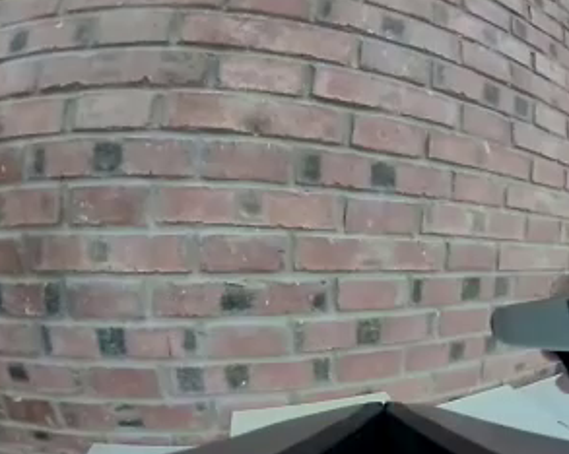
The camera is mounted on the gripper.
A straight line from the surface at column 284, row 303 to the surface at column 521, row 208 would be 18.1 inches long.
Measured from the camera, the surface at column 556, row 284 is 17.5 inches away.
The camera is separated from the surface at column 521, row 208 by 16.8 inches.
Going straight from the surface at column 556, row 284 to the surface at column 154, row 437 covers 32.4 inches.
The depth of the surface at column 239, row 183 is 15.5 inches.
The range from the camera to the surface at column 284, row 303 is 15.9 inches.
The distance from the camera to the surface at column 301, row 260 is 15.8 inches.
